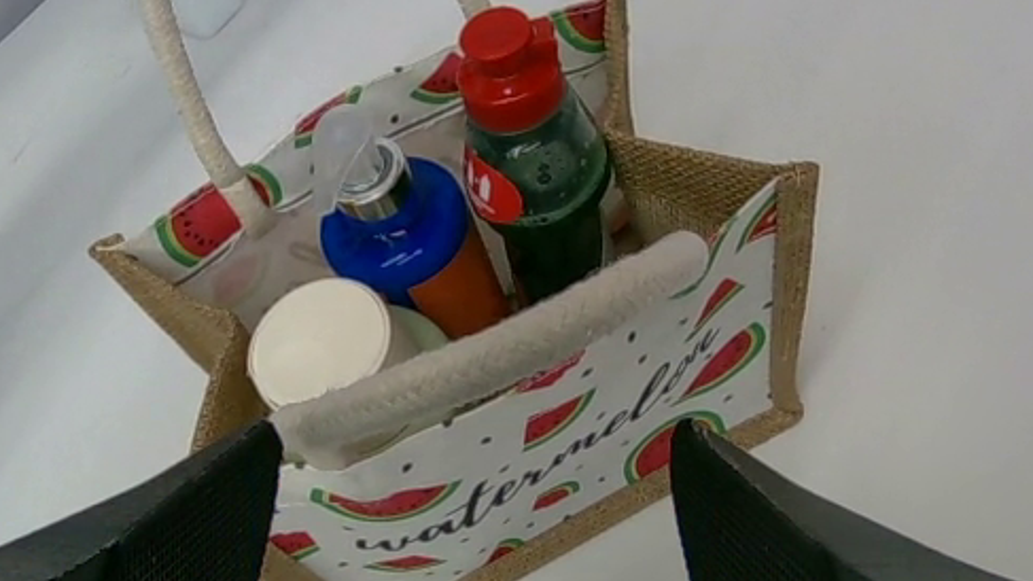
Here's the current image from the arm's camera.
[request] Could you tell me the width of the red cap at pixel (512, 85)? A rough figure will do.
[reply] I'd estimate 29 mm.
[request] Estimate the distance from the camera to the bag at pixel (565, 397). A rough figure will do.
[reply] Estimated at 251 mm.
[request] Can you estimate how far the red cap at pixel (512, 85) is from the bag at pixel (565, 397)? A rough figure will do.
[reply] Around 92 mm, point to point.
